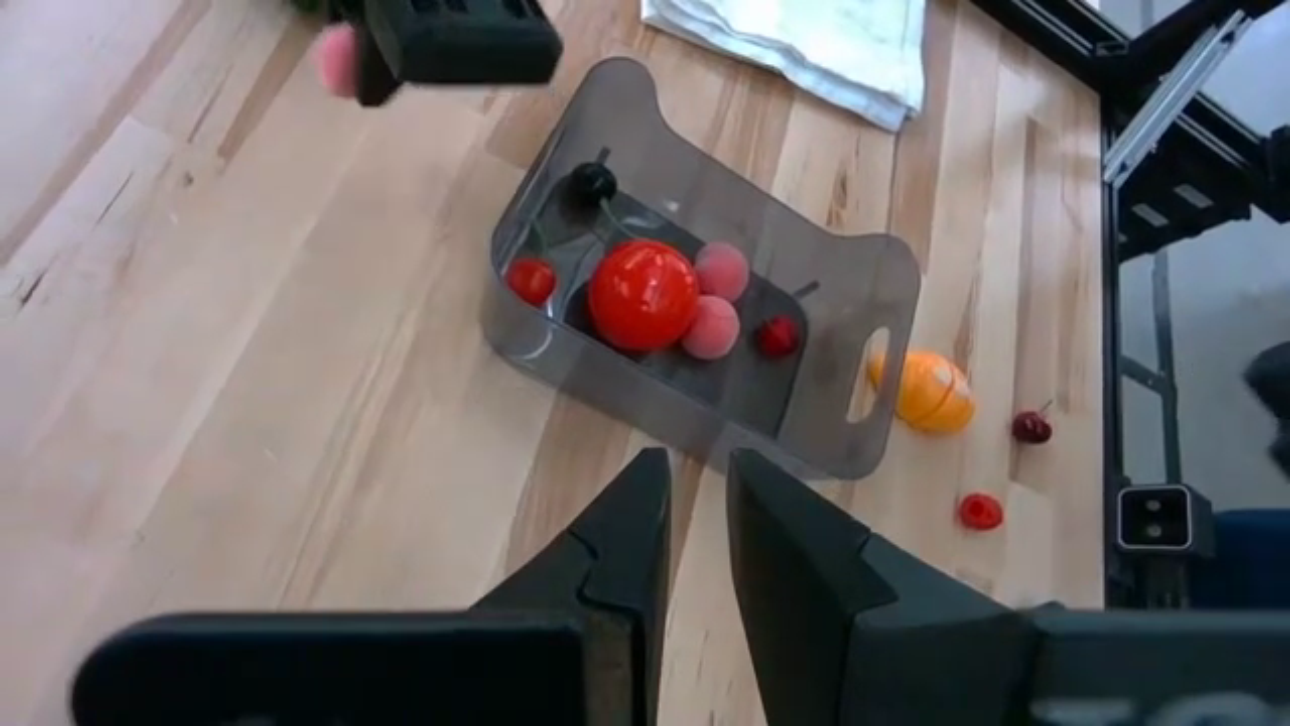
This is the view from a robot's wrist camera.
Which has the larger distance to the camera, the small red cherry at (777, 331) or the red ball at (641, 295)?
the small red cherry
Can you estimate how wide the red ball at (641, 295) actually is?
about 54 millimeters
